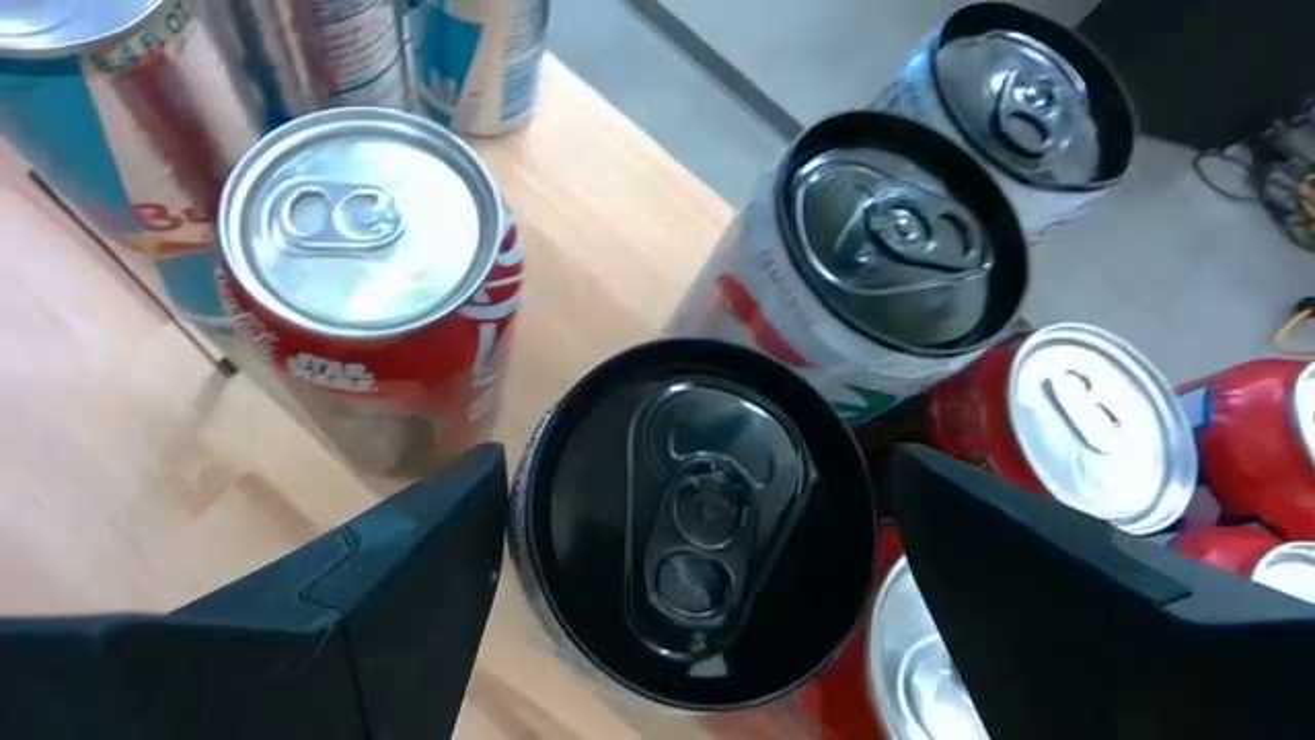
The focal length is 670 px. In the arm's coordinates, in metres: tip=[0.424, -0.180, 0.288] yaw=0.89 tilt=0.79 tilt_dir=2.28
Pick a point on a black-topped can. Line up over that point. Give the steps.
Black-topped can: at (691, 531)
Where the gripper would land: (717, 478)
Offset right in the image ≈ -0.005 m
Offset up in the image ≈ -0.009 m
Image right, in the arm's axes = (cos(yaw), sin(yaw)) = (cos(0.89), sin(0.89)) = (0.629, 0.777)
Image up, in the arm's axes = (-sin(yaw), cos(yaw)) = (-0.777, 0.629)
Move = offset right · image right + offset up · image up = -0.005 · (0.629, 0.777) + (-0.009) · (-0.777, 0.629) = (0.004, -0.010) m
Goal = tip + move = (0.424, -0.180) + (0.004, -0.010) = (0.428, -0.190) m
Distance to move = √(0.004² + (-0.010)²) = 0.011 m
Lined up to begin with (within 0.02 m)? 0.011 < 0.02, so yes
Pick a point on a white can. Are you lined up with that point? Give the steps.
White can: at (859, 278)
Where the gripper would land: (717, 478)
Offset right in the image ≈ 0.027 m
Offset up in the image ≈ 0.038 m
Image right, in the arm's axes = (cos(yaw), sin(yaw)) = (cos(0.89), sin(0.89)) = (0.629, 0.777)
Image up, in the arm's axes = (-sin(yaw), cos(yaw)) = (-0.777, 0.629)
Move = offset right · image right + offset up · image up = 0.027 · (0.629, 0.777) + 0.038 · (-0.777, 0.629) = (-0.013, 0.045) m
Goal = tip + move = (0.424, -0.180) + (-0.013, 0.045) = (0.411, -0.135) m
Distance to move = √((-0.013)² + 0.045²) = 0.047 m
Lined up (within 0.02 m)? 0.047 ≥ 0.02, so no
